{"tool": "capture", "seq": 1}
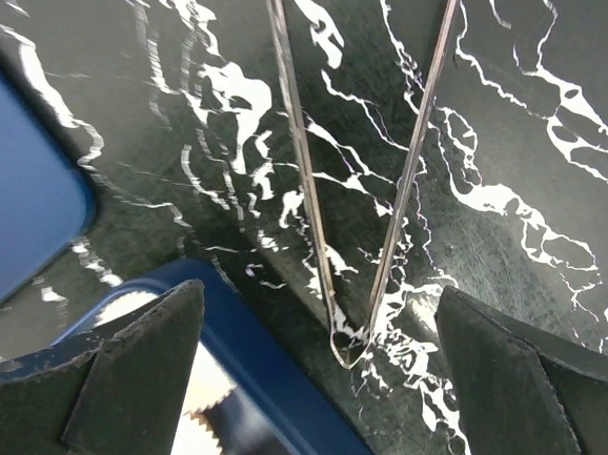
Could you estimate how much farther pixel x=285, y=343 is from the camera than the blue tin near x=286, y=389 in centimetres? 3.1 cm
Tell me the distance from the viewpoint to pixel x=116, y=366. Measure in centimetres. 9.0 cm
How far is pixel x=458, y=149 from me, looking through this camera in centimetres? 21.0 cm
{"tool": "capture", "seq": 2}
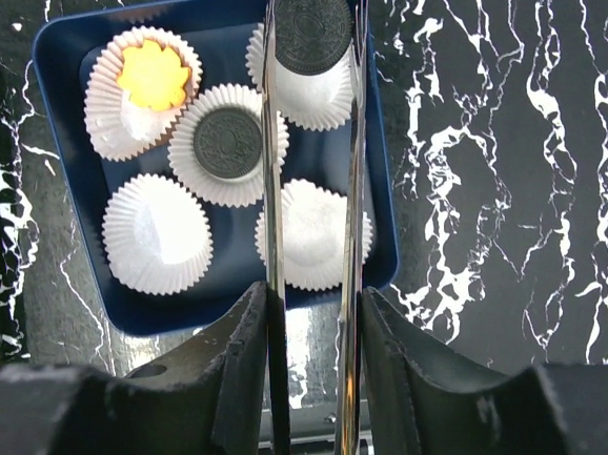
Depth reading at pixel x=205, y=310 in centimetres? 28.5 cm
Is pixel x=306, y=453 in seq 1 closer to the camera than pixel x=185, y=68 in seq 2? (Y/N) Y
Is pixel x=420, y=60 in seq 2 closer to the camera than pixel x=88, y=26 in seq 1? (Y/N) N
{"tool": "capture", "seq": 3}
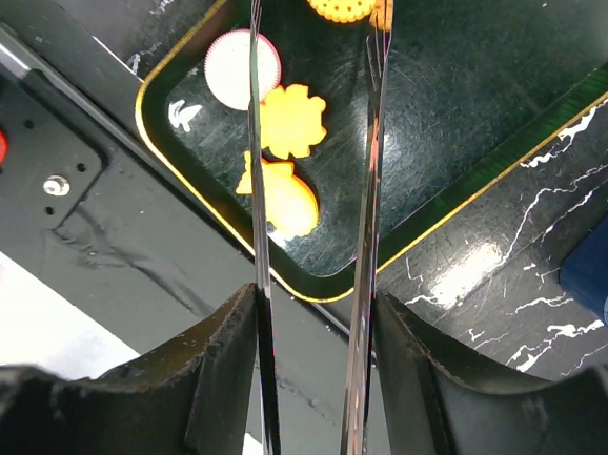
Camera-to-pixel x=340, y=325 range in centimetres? 31.0 cm
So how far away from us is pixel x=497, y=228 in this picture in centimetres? 27.8 cm
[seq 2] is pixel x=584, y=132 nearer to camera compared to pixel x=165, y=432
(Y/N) N
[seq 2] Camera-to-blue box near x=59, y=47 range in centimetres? 23.7 cm
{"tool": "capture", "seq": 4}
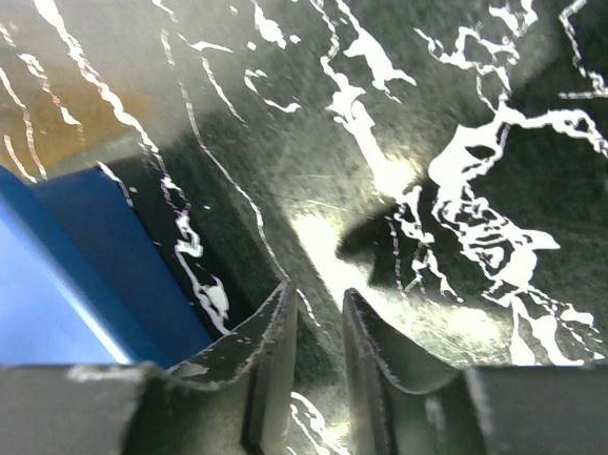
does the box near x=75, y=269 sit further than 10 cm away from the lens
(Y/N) Y
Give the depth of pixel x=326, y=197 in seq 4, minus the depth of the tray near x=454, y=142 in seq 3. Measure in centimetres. -11.3 cm
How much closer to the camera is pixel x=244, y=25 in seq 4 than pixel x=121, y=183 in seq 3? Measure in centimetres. 14.3 cm
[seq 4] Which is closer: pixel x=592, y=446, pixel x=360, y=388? Pixel x=592, y=446
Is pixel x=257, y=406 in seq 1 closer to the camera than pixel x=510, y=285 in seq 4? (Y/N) N
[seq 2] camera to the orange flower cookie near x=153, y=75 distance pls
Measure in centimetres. 26.4 cm
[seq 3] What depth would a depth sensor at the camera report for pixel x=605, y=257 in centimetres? 24.8 cm
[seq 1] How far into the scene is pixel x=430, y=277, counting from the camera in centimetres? 21.8 cm
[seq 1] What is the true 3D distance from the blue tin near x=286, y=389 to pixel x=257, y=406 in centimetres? 2.6 cm
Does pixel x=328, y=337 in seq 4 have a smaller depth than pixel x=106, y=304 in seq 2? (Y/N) Y
